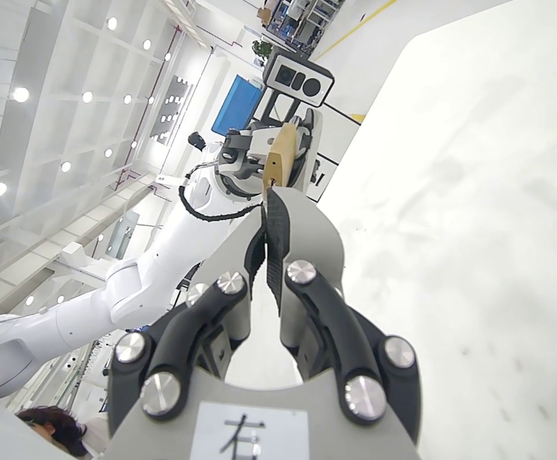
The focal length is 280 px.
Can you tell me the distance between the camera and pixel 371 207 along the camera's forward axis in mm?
435

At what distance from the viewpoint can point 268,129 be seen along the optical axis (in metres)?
0.19

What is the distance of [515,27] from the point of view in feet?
0.95

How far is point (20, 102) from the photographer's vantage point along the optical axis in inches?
113.34

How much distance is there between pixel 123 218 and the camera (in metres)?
5.59

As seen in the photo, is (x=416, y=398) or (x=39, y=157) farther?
(x=39, y=157)

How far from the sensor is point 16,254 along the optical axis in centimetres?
399.6

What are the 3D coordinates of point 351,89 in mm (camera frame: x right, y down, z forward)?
(694, -1325, 2583)

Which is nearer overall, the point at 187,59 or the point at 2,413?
the point at 2,413

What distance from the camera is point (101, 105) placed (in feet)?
14.04

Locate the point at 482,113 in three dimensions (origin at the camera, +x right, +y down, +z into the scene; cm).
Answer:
(21.7, -12.4, 29.9)

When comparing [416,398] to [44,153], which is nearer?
[416,398]

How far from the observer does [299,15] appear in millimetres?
4338

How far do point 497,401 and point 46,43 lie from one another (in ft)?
15.02

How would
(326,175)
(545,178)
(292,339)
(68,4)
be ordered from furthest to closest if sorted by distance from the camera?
1. (68,4)
2. (326,175)
3. (545,178)
4. (292,339)

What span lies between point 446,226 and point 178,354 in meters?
0.30

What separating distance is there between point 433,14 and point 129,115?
5.41m

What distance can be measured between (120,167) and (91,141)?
1.16m

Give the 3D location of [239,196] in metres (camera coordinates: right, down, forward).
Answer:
(-0.041, -0.037, 0.293)

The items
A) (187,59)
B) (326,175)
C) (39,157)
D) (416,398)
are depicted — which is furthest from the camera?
(187,59)

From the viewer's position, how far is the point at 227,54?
531.5 cm

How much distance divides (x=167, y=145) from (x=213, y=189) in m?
6.20

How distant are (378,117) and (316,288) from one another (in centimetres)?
52.4
